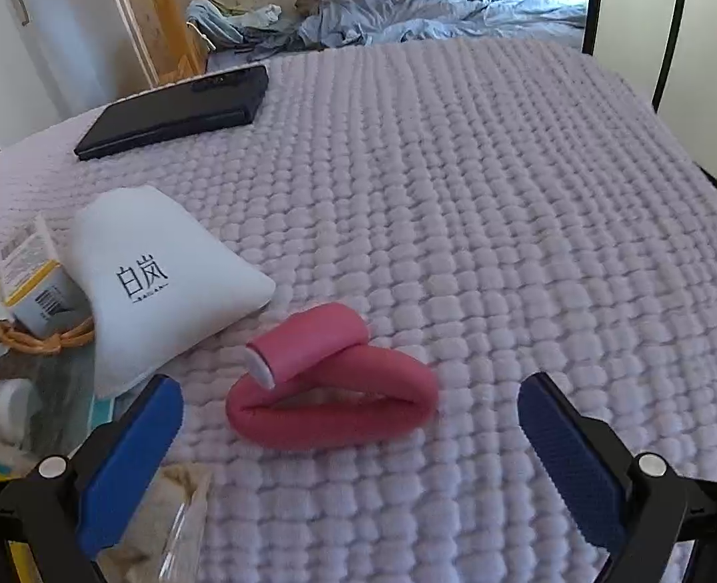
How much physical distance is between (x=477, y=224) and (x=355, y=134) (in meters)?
0.098

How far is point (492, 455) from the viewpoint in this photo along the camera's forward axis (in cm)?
12.3

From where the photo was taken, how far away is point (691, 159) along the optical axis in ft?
0.615

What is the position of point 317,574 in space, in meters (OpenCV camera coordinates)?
(-0.013, 0.089, 0.107)

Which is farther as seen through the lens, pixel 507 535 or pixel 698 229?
pixel 698 229

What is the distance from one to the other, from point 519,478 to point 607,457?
54mm

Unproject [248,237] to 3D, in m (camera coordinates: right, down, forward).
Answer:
(-0.054, -0.026, 0.195)

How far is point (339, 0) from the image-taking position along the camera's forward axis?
134.3cm

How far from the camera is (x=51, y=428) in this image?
0.125m

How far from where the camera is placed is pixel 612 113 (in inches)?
8.69

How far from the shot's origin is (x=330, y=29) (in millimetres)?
1267

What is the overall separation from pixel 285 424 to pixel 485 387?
0.069 meters

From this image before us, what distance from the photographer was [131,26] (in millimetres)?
1833

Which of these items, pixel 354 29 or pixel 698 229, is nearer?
pixel 698 229

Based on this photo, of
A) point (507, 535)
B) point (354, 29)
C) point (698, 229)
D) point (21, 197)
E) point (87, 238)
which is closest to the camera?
point (507, 535)

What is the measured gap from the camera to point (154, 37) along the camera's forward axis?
80.37 inches

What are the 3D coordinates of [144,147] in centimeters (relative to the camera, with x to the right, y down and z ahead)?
(-16.0, -10.6, 26.5)

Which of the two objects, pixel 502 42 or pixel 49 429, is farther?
pixel 502 42

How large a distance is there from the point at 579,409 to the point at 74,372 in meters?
0.195

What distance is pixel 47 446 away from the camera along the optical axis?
0.397 ft

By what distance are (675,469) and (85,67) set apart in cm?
193.5

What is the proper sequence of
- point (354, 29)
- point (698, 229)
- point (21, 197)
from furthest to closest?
point (354, 29) > point (21, 197) > point (698, 229)

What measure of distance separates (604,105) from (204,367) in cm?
29.1
